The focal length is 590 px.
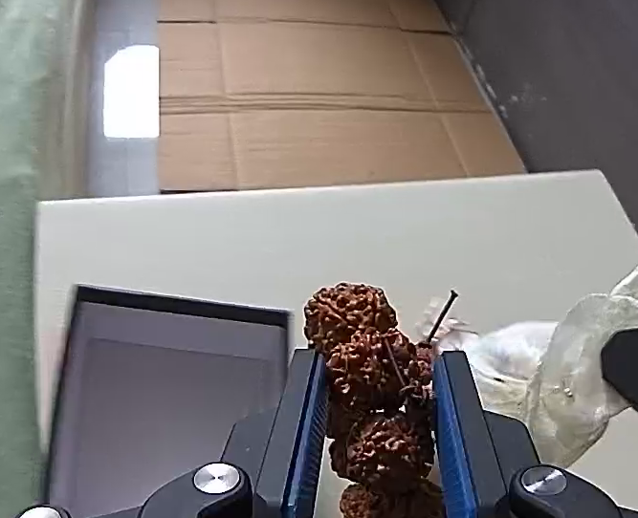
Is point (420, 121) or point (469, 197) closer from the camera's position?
point (469, 197)

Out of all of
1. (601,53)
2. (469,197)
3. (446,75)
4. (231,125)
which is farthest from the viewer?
(446,75)

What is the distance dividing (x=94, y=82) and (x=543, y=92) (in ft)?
2.74

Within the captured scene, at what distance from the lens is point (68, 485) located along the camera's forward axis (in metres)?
0.22

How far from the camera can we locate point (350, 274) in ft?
1.19

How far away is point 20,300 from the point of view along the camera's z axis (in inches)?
12.09

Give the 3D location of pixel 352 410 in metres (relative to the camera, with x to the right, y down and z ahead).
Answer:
(0.007, 0.034, 0.129)

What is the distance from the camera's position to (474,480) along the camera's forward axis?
85mm

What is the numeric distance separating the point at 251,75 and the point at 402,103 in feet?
0.98

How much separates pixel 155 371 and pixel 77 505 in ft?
0.24

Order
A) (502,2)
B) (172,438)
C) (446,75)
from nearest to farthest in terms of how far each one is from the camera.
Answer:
(172,438) < (502,2) < (446,75)

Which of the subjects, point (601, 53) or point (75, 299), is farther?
point (601, 53)

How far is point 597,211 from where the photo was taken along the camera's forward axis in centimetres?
43.4

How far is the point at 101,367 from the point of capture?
10.12 inches

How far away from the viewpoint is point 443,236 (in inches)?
15.44

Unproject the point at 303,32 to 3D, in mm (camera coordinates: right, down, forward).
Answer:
(-38, -478, 1182)

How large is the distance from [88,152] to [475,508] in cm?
94.4

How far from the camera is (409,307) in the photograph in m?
0.36

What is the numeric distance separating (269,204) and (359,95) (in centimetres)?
79.2

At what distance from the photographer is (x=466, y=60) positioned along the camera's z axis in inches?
49.02

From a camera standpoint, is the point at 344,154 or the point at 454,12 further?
the point at 454,12

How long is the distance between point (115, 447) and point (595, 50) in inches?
37.15

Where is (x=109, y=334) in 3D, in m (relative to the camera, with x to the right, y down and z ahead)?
(-0.099, 0.036, 0.265)
